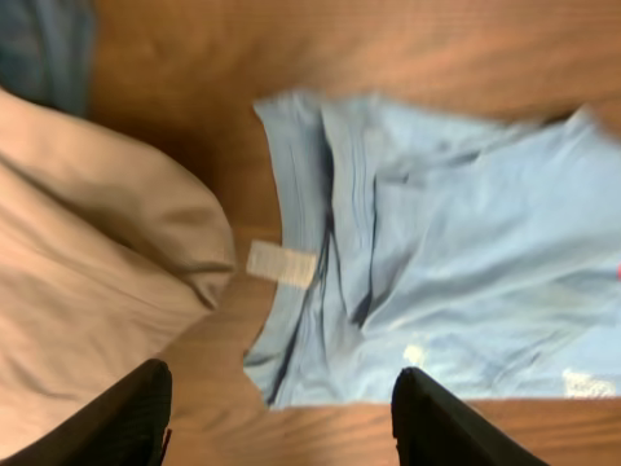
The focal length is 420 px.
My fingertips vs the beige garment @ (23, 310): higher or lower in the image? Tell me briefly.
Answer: In the image, the fingertips appear lower than the beige garment @ (23, 310).
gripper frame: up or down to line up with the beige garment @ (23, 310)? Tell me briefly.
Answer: You'd move down.
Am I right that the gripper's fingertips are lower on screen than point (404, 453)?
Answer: No.
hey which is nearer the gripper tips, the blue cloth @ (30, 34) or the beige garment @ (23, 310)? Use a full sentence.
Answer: Between the blue cloth @ (30, 34) and the beige garment @ (23, 310), the closer to the fingers is the beige garment.
